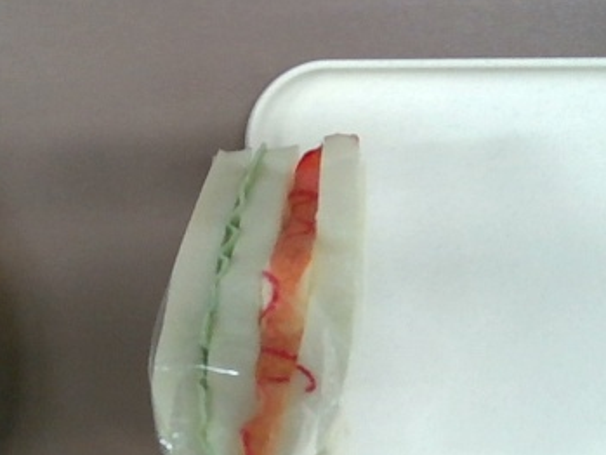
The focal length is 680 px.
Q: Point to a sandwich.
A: <254, 346>
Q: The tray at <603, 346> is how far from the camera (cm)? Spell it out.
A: thirty centimetres
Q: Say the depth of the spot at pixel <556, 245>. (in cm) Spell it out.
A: twenty-nine centimetres
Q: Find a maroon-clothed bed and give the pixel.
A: not visible
